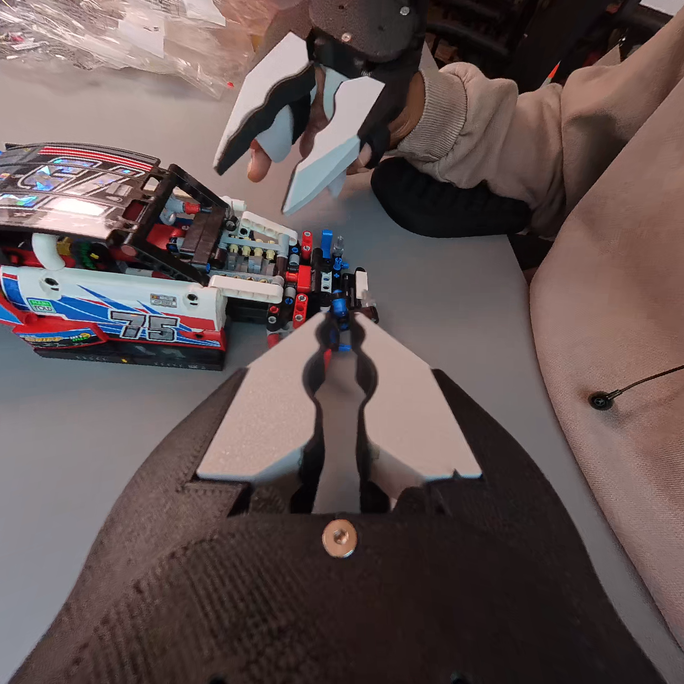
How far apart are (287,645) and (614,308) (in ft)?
0.884

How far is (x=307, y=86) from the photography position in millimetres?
192

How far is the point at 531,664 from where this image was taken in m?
0.038

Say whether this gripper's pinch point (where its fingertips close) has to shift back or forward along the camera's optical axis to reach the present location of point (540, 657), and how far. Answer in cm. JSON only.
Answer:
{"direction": "back", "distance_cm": 11.4}

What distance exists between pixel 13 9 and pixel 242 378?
21.28 inches

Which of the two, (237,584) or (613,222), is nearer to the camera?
(237,584)

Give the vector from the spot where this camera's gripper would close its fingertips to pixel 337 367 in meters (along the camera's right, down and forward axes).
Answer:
(-0.003, 0.032, 0.042)

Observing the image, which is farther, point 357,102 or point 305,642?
point 357,102

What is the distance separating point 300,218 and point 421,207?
12.1 centimetres

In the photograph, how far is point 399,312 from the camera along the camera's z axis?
0.759ft

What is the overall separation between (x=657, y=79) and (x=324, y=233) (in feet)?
0.991

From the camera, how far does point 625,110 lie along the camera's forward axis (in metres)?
0.250

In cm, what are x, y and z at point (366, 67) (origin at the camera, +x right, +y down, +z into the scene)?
(1.6, -18.0, 18.8)

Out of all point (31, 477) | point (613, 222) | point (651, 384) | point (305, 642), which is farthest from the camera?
point (613, 222)

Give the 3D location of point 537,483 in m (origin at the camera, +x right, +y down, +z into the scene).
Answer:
(0.043, 0.031, 0.063)

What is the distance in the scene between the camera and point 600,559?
160mm

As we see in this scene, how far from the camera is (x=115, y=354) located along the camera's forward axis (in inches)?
6.48

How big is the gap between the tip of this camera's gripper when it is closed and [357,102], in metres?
0.139

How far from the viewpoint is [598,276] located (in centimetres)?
22.1

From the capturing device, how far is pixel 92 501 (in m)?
0.133

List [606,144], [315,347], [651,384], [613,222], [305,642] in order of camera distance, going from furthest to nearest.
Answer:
[606,144] > [613,222] > [651,384] > [315,347] > [305,642]

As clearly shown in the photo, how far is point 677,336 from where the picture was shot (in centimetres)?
17.4

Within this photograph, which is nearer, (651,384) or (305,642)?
(305,642)

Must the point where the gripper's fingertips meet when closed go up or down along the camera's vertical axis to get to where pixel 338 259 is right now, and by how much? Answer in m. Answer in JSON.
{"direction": "up", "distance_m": 0.048}

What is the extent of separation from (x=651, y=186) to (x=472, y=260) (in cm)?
12.6

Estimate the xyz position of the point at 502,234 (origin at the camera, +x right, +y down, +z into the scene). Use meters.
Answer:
(0.178, -0.120, 0.319)

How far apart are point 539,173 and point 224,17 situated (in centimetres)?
42.3
